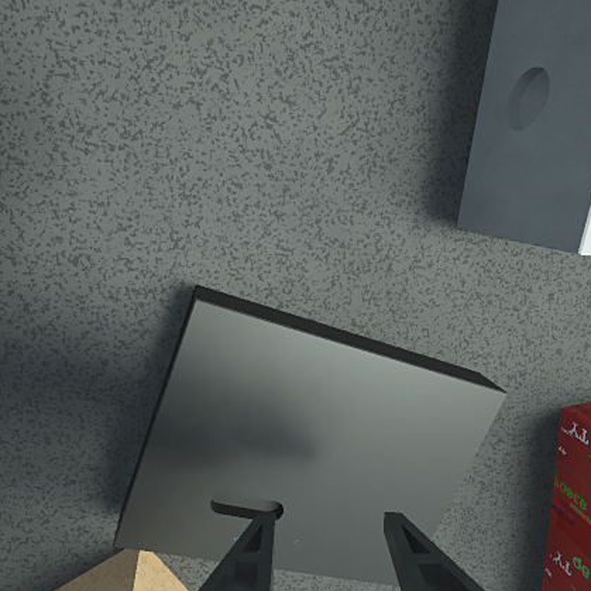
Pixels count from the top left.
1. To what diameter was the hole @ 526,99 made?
2 centimeters
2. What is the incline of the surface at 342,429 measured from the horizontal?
0 deg
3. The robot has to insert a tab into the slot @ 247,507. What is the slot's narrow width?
1 centimeter
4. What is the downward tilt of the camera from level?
70 deg
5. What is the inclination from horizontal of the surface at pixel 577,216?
90 deg
